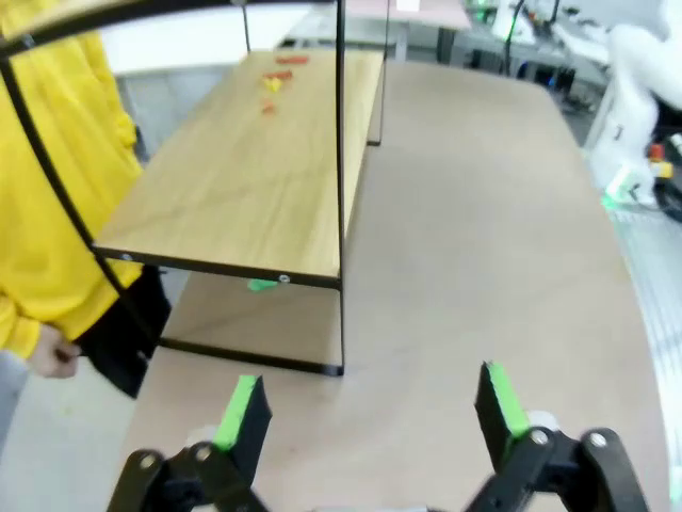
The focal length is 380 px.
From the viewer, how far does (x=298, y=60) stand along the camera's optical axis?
0.456 m

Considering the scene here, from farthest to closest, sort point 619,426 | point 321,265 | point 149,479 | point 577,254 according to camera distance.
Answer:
point 577,254
point 619,426
point 321,265
point 149,479

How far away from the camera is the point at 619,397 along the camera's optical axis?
0.344 metres

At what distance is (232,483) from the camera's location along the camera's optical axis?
0.258ft

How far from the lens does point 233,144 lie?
1.091 feet

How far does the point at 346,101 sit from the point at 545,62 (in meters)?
1.641

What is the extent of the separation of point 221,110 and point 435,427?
1.283ft

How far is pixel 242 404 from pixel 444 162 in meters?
0.550

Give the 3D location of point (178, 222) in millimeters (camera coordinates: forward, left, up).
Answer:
(273, 131, 41)

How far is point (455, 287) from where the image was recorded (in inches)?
17.14

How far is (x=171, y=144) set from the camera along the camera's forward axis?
33.7 centimetres

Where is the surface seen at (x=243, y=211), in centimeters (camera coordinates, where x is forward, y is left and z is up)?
(27.9, 7.9, 4.8)

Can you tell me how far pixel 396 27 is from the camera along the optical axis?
1.532 metres

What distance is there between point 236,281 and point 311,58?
0.312 m

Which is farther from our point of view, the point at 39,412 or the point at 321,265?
the point at 39,412

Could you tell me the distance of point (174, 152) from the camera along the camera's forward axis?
32.9 cm

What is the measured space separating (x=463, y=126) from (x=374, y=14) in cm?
111.5

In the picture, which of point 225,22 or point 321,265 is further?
point 225,22

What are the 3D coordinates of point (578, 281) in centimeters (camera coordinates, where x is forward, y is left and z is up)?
(44.3, -30.0, -0.7)

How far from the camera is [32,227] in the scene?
0.343 meters

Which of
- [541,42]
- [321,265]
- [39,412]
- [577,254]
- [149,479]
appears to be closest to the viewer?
[149,479]

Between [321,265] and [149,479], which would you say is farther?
[321,265]

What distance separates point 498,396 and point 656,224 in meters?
0.931
